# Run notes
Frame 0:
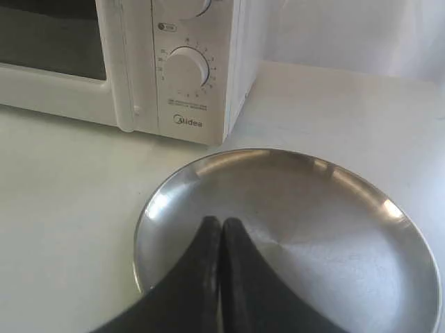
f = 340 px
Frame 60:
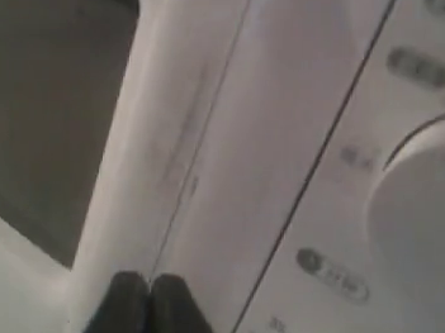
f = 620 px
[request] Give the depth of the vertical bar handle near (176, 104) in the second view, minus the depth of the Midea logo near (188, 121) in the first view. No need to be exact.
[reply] -268 mm
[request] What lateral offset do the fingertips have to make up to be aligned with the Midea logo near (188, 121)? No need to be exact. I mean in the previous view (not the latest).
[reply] 36 mm left
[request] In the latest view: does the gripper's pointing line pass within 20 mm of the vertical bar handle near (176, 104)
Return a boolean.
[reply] False
